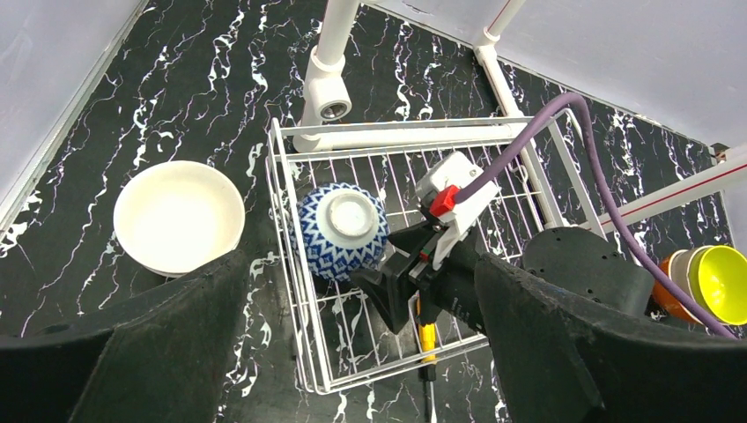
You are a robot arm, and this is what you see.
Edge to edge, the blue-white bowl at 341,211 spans 9 cm.
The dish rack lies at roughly 44 cm from the camera.
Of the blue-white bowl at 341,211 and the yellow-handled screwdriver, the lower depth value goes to the blue-white bowl.
